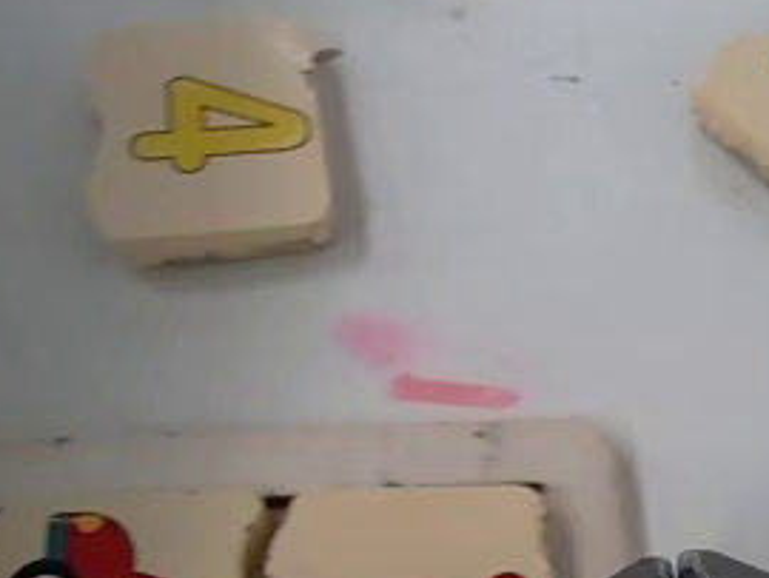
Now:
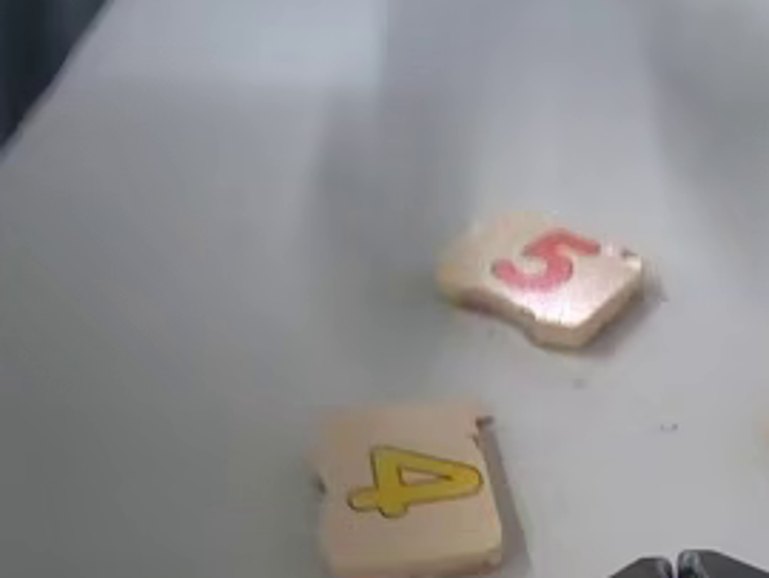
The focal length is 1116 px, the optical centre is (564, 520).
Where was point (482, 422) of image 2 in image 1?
[323, 56]
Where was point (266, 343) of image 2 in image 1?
out of view
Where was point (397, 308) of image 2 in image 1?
out of view
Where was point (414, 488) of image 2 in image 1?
[219, 135]
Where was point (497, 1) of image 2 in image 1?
out of view
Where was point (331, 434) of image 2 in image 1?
[119, 56]
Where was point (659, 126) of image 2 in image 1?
out of view
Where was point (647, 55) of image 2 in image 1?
out of view
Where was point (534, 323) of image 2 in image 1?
out of view
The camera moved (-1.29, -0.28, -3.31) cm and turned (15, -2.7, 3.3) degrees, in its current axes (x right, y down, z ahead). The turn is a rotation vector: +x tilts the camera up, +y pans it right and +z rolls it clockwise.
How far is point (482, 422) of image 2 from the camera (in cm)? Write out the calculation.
Match in image 1: (323, 56)
Lens distortion: small
With the camera's turn undone = (323, 56) rotated by (-15, 2.7, -3.3) degrees = (376, 386)
Shift in x = 376 − 482 = -106 px
Pixels from centre = 376 − 564 = -188 px
Depth = (focal length × move right − pixels from centre × move ahead) / shift = (1116 × (-1.29) − (-188) × (-3.31)) / (-106) = (-1439.64 − 622.28) / (-106) = -2061.92 / (-106) = 19.5 cm
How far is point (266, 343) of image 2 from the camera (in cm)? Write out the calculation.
Match in image 1: out of view, so can't triangulate
Depth ≈ 20.4 cm
